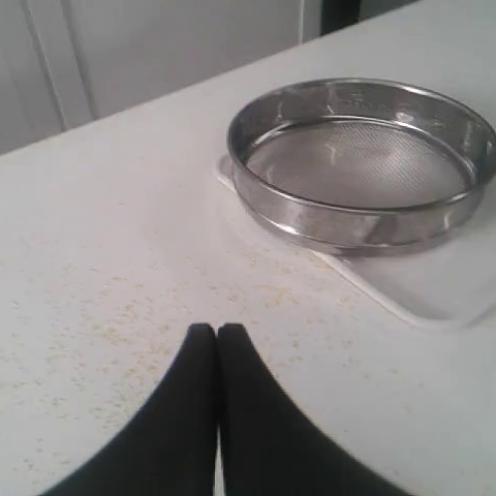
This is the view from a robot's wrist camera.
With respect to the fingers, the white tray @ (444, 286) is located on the right.
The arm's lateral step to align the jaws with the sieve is 136 mm right.
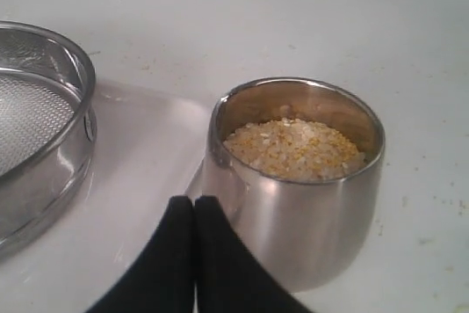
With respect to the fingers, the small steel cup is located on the right.
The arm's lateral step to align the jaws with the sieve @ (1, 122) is 126 mm left.
